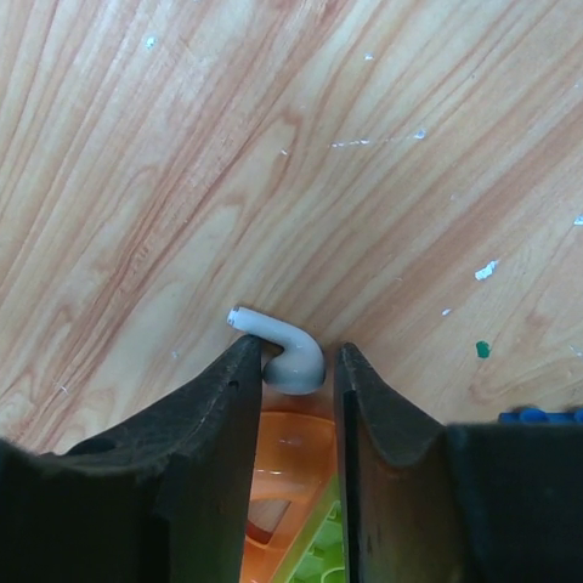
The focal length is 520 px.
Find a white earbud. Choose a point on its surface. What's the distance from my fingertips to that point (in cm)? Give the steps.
Where the fingertips would meet: at (295, 351), depth ≈ 14.9 cm
White earbud: at (294, 371), depth ≈ 14.9 cm
Ahead = object depth - fingertip depth = 14.9 - 14.9 = 0.0 cm
Right of the fingertips ≈ 0.0 cm
Down from the fingertips ≈ 0.6 cm
Distance = √(ahead² + right² + down²) = √(0.0² + 0.0² + 0.6²) = 0.6 cm
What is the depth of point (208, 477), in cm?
8.2
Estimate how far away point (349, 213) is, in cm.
13.1
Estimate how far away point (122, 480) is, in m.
0.05
